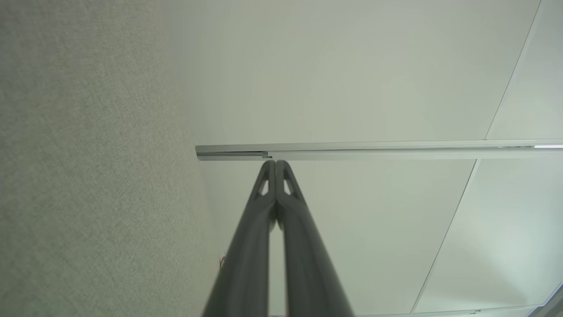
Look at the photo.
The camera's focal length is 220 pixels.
Need depth of the spot at 351,19 from the camera.
[A] 57.0 cm
[B] 24.4 cm
[C] 37.3 cm
Answer:
[A]
From where the camera is, is the spot at 158,44 the more distant one compared to the spot at 53,24?
[A] No
[B] Yes
Answer:
[B]
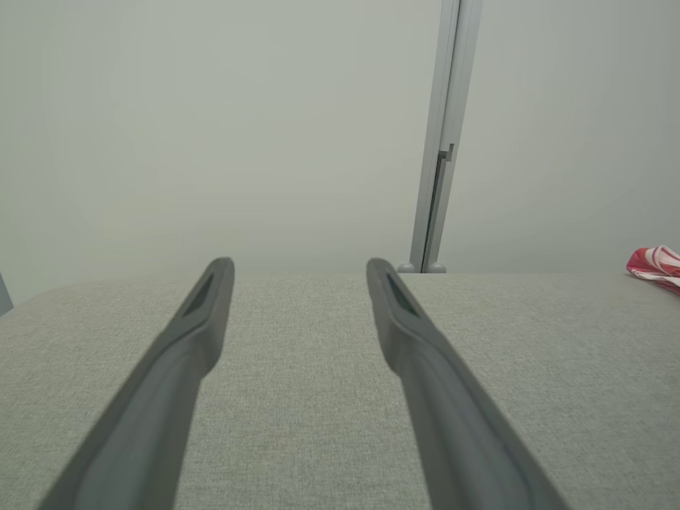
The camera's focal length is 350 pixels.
Need depth of the spot at 47,145 from the camera.
[A] 277.2 cm
[B] 132.1 cm
[C] 63.0 cm
Answer:
[C]
From where the camera is, is the spot at 400,353 the more distant one compared to the spot at 371,171?
[A] No
[B] Yes
Answer:
[A]
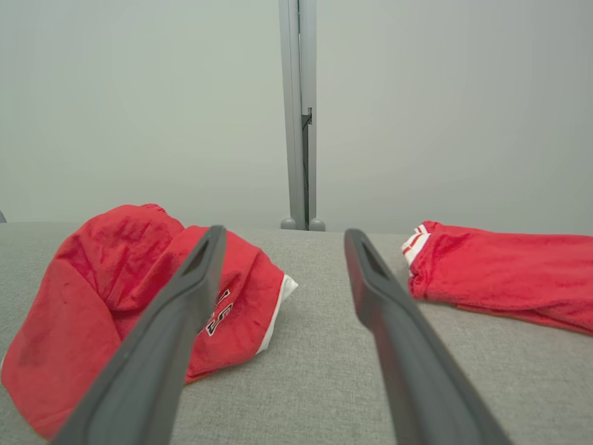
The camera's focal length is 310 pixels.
Need depth of the spot at 208,113 from the camera.
[A] 43.7 cm
[B] 66.9 cm
Answer:
[B]
From where the camera is, is the spot at 503,213 the more distant one compared to the spot at 119,274?
[A] Yes
[B] No
Answer:
[A]
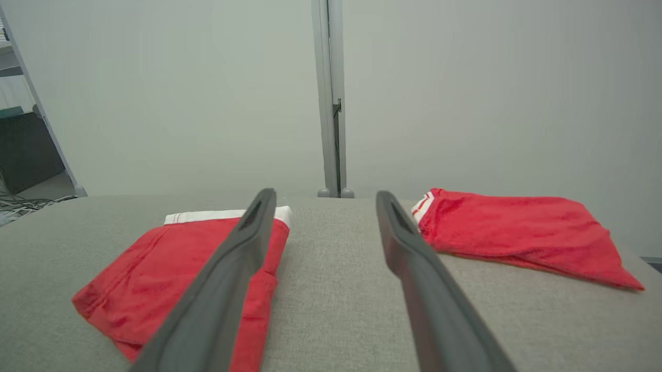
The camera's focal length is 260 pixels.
Need depth of the spot at 376,43 from the camera.
[A] 210.9 cm
[B] 111.4 cm
[C] 58.8 cm
Answer:
[C]
From where the camera is, is the spot at 386,218 the more distant one compared to the spot at 331,207?
[A] No
[B] Yes
Answer:
[A]
